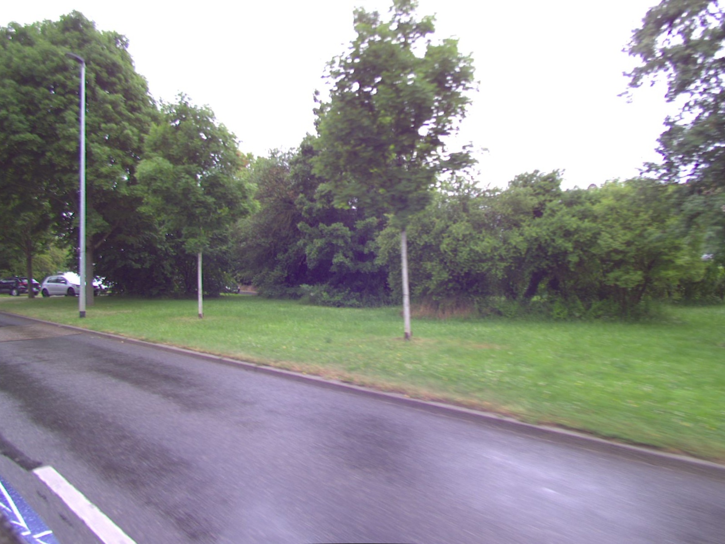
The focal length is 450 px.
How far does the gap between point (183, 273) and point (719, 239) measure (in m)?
30.0

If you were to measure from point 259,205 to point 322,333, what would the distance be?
5.45m

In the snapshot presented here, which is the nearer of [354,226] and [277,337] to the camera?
[277,337]

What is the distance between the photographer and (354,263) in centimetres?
2353

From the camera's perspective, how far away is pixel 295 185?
2387 cm

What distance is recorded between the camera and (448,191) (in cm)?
959

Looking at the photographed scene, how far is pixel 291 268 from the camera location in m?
30.5

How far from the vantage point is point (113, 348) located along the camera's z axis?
995cm

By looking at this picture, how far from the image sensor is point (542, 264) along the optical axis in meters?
15.6

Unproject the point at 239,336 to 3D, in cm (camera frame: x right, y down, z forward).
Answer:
(-275, 140, 1016)

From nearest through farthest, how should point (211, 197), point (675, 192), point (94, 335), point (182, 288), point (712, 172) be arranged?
point (712, 172), point (675, 192), point (94, 335), point (211, 197), point (182, 288)

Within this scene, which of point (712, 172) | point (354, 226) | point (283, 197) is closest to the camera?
point (712, 172)

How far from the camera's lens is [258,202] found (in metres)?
14.3

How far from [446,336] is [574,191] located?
30.6ft

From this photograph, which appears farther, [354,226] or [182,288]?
[182,288]

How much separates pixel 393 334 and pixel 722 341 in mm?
6922

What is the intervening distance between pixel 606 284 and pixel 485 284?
15.8ft

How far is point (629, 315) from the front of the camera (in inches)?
607

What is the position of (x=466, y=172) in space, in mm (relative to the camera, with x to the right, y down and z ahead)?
(1893, -1753, 8230)

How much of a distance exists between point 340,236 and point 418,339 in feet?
42.0

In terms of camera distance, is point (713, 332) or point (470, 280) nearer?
point (713, 332)

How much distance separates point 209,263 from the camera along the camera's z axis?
1180 inches

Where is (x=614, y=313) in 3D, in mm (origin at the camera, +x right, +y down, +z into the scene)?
(8581, 1352, 15379)
